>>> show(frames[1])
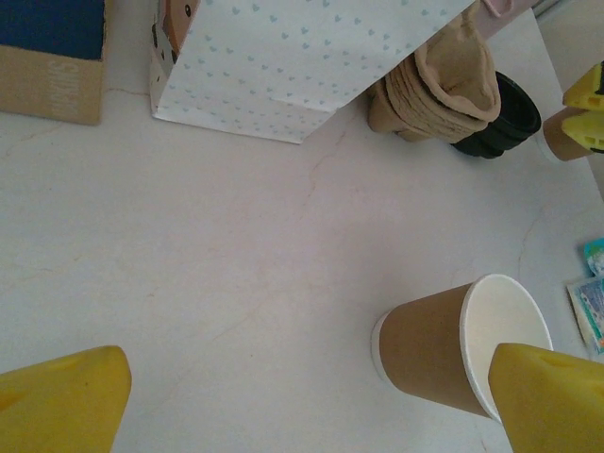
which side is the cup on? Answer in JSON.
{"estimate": "right"}
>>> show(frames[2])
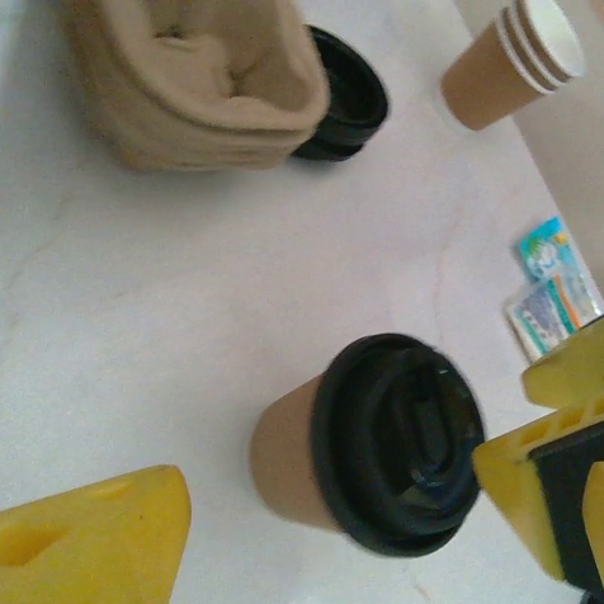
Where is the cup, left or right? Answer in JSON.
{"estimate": "right"}
